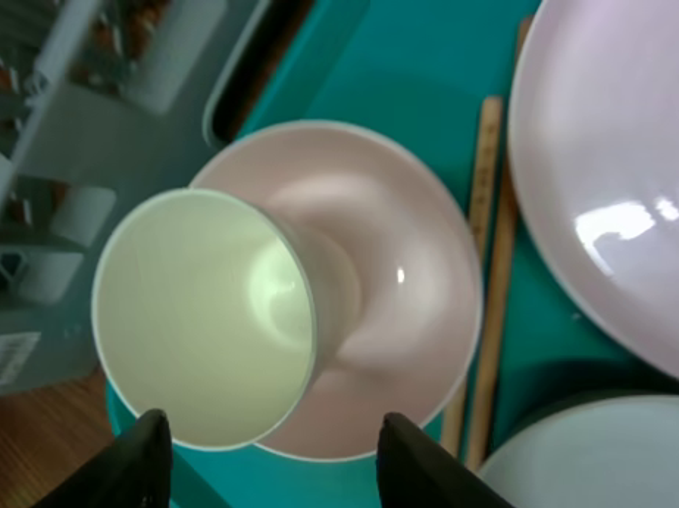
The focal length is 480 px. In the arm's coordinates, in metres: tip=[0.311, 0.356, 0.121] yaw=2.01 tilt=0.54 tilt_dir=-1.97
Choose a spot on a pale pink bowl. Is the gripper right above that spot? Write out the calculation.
Pale pink bowl: pixel (394, 295)
Going straight down, the gripper lands at: (374, 337)
Gap right in the image ≈ 0.007 m
Gap up in the image ≈ 0.018 m
Image right, in the arm's axes = (cos(yaw), sin(yaw)) = (cos(2.01), sin(2.01)) = (-0.425, 0.905)
Image up, in the arm's axes = (-sin(yaw), cos(yaw)) = (-0.905, -0.425)
Move = gap right · image right + gap up · image up = 0.007 · (-0.425, 0.905) + 0.018 · (-0.905, -0.425) = (-0.019, -0.001) m
Goal = tip + move = (0.311, 0.356) + (-0.019, -0.001) = (0.292, 0.355) m
Length of the move = √((-0.019)² + (-0.001)²) = 0.019 m
Lined up (within 0.02 m)? 0.019 < 0.02, so yes
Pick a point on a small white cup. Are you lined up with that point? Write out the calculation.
Small white cup: pixel (200, 314)
Going straight down, the gripper lands at: (374, 337)
Gap right in the image ≈ -0.057 m
Gap up in the image ≈ 0.012 m
Image right, in the arm's axes = (cos(yaw), sin(yaw)) = (cos(2.01), sin(2.01)) = (-0.425, 0.905)
Image up, in the arm's axes = (-sin(yaw), cos(yaw)) = (-0.905, -0.425)
Move = gap right · image right + gap up · image up = -0.057 · (-0.425, 0.905) + 0.012 · (-0.905, -0.425) = (0.013, -0.057) m
Goal = tip + move = (0.311, 0.356) + (0.013, -0.057) = (0.324, 0.299) m
Length of the move = √(0.013² + (-0.057)²) = 0.058 m
Lined up (within 0.02 m)? 0.058 ≥ 0.02, so no
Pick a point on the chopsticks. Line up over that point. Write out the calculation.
Chopsticks: pixel (498, 279)
Going straight down, the gripper lands at: (374, 337)
Gap right in the image ≈ 0.047 m
Gap up in the image ≈ 0.027 m
Image right, in the arm's axes = (cos(yaw), sin(yaw)) = (cos(2.01), sin(2.01)) = (-0.425, 0.905)
Image up, in the arm's axes = (-sin(yaw), cos(yaw)) = (-0.905, -0.425)
Move = gap right · image right + gap up · image up = 0.047 · (-0.425, 0.905) + 0.027 · (-0.905, -0.425) = (-0.044, 0.031) m
Goal = tip + move = (0.311, 0.356) + (-0.044, 0.031) = (0.267, 0.387) m
Length of the move = √((-0.044)² + 0.031²) = 0.054 m
Lined up to begin with (within 0.02 m)? 0.054 ≥ 0.02, so no
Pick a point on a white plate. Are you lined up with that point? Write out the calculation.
White plate: pixel (644, 193)
Going straight down, the gripper lands at: (374, 337)
Gap right in the image ≈ 0.091 m
Gap up in the image ≈ 0.058 m
Image right, in the arm's axes = (cos(yaw), sin(yaw)) = (cos(2.01), sin(2.01)) = (-0.425, 0.905)
Image up, in the arm's axes = (-sin(yaw), cos(yaw)) = (-0.905, -0.425)
Move = gap right · image right + gap up · image up = 0.091 · (-0.425, 0.905) + 0.058 · (-0.905, -0.425) = (-0.091, 0.058) m
Goal = tip + move = (0.311, 0.356) + (-0.091, 0.058) = (0.220, 0.414) m
Length of the move = √((-0.091)² + 0.058²) = 0.108 m
Lined up (within 0.02 m)? 0.108 ≥ 0.02, so no
